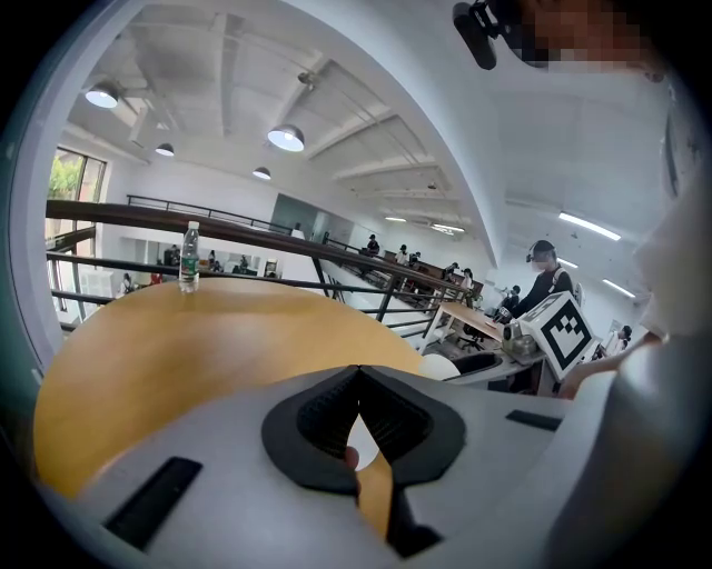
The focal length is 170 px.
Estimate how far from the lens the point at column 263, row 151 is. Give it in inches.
164.1 inches.
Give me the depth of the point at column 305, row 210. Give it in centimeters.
591.1 centimeters.
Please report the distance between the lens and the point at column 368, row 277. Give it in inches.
205.0 inches.
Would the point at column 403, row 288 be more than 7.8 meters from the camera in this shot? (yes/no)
No.
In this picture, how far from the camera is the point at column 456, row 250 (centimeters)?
544.2 centimeters.
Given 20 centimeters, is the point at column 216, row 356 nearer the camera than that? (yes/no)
No.
